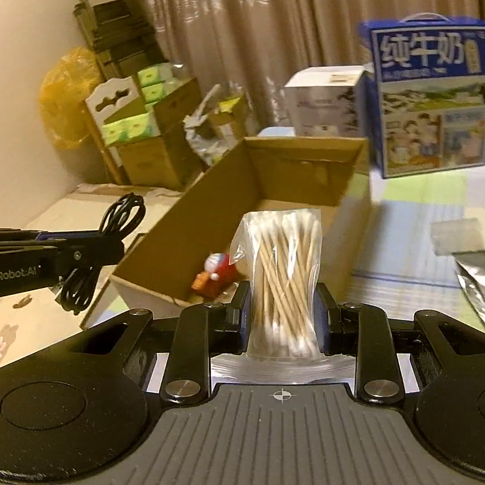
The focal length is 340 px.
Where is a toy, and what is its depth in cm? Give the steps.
Position in the image: (218, 273)
Edges: (204, 265), (224, 287)
Span in the image = sqrt((224 - 204)^2 + (287 - 265)^2) = 30 px
Physical span ≈ 4.1 cm
Depth = focal length * physical span / span in the image = 340 * 4.1 / 30 = 46.5 cm
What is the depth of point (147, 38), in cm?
179.6
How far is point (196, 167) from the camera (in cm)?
146.3
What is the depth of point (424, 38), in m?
0.456
